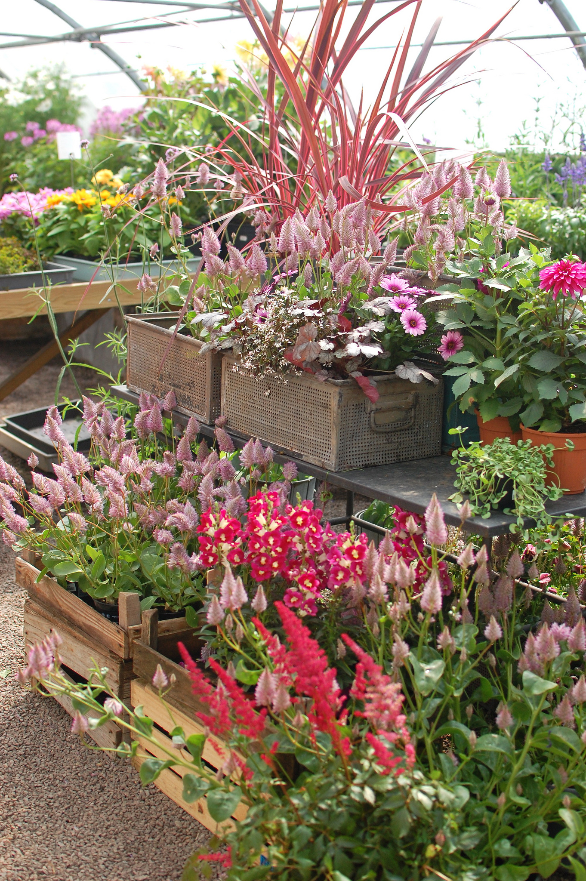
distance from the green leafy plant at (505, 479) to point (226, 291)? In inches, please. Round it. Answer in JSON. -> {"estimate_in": 26}
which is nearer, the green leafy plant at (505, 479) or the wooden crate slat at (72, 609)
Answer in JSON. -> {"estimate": "green leafy plant"}
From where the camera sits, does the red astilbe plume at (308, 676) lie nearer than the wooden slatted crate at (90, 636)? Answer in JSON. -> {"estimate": true}
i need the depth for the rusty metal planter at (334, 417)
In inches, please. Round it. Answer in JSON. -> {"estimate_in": 78}
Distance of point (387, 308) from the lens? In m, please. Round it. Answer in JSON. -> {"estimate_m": 2.02}
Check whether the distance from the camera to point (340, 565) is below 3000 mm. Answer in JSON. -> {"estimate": true}
